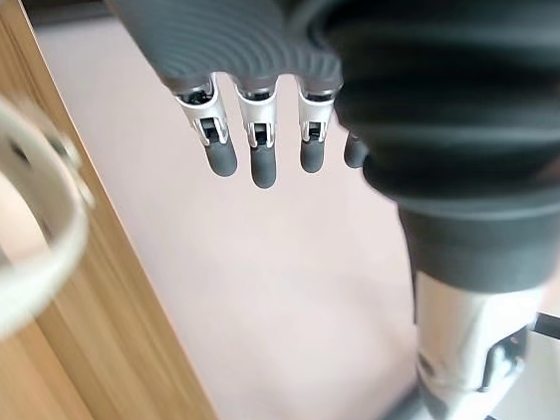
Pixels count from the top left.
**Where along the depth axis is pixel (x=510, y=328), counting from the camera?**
Roughly 6.3 cm.

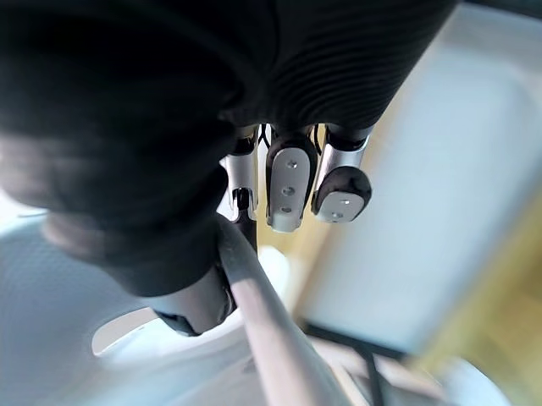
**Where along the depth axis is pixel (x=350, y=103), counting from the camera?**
Roughly 7.0 cm.

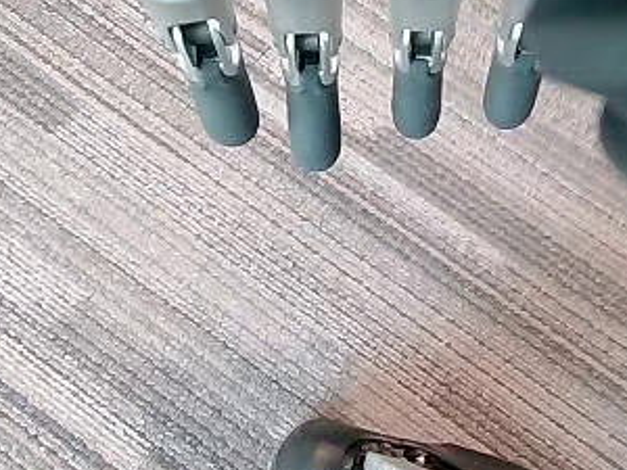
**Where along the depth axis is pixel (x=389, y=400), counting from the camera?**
Roughly 45.8 cm.

